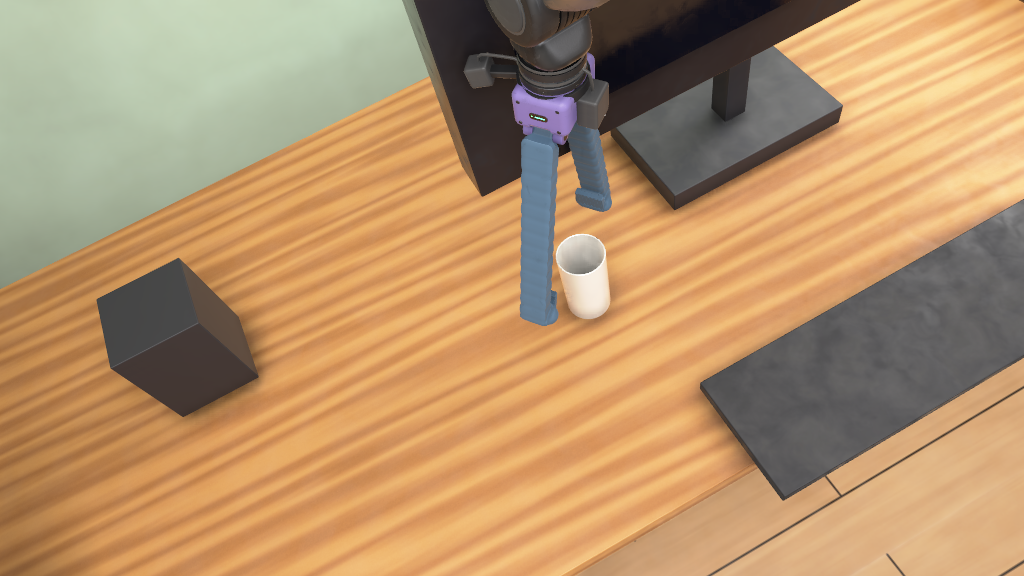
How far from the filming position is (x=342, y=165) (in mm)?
1392

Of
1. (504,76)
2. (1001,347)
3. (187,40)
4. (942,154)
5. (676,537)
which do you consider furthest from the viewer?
(676,537)

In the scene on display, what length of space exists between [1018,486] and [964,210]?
836 mm

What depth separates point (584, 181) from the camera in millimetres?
951

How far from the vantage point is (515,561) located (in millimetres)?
965

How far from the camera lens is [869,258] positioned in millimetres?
1098

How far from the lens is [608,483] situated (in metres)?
0.996

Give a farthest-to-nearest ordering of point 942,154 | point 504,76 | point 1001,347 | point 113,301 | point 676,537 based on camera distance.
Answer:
point 676,537 → point 942,154 → point 113,301 → point 1001,347 → point 504,76

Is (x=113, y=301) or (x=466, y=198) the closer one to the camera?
(x=113, y=301)

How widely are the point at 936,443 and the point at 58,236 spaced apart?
206.4cm

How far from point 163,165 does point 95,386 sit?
2.216 feet

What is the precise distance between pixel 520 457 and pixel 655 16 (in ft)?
1.953

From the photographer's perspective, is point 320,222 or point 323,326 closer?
point 323,326

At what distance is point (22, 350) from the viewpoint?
129.9cm

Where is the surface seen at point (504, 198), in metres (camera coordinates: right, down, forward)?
(-0.013, -0.154, 1.281)

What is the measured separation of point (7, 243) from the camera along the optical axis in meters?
1.688

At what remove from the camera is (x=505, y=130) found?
83.4 centimetres

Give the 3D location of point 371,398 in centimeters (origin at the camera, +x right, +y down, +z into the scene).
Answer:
(-21.2, 16.7, 112.6)

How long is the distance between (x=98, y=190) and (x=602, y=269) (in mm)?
1270

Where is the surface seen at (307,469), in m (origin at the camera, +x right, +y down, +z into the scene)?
(-0.298, 0.264, 1.085)

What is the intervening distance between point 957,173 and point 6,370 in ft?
5.226

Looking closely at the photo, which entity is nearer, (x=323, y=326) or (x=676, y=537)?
(x=323, y=326)

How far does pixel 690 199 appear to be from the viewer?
120.0 centimetres
